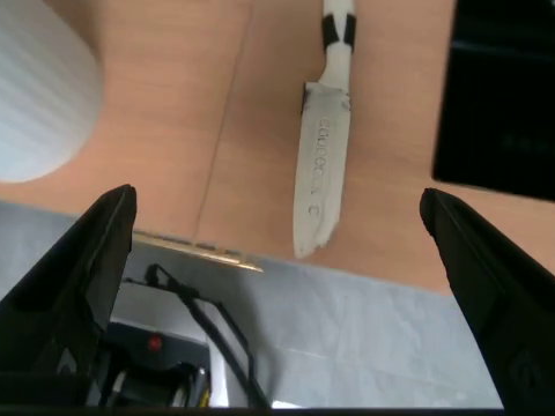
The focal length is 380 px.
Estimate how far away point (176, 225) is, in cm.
35.6
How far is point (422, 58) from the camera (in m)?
0.363
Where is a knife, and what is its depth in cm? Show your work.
Position in the image: (326, 102)
Endpoints: (301, 126), (349, 131)
Apparent span = √((349 − 301)² + (131 − 126)²) = 48 px
Real span ≈ 4.3 cm
Depth = focal length × real span / apparent span = 380 × 4.3 / 48 = 34.0 cm
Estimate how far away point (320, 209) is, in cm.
33.6
